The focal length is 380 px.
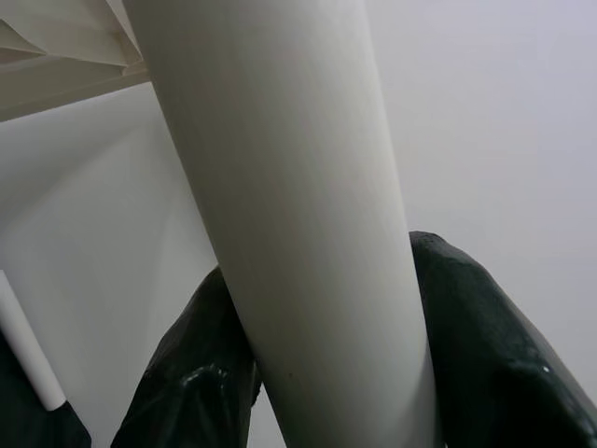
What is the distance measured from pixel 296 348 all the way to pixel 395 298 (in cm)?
1.8

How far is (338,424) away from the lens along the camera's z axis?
0.205ft

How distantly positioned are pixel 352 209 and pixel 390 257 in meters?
0.011

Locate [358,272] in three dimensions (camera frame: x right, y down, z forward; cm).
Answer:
(0.9, 0.8, 5.9)

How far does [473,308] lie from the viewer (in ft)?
0.195

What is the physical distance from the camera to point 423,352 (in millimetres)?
64

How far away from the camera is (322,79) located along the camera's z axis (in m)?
0.055

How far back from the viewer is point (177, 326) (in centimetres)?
6.4

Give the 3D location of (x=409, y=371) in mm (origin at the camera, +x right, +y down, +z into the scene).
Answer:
(18, 25, 63)

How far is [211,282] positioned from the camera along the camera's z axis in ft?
0.230

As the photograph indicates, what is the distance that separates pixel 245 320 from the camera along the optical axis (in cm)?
6.6

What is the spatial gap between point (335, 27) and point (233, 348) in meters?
0.051

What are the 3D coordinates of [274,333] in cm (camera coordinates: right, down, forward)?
(-0.4, 1.9, 6.3)

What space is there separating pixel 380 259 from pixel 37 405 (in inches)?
24.28

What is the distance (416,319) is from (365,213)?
0.067ft

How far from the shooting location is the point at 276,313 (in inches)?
2.41

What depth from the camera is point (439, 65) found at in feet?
1.510
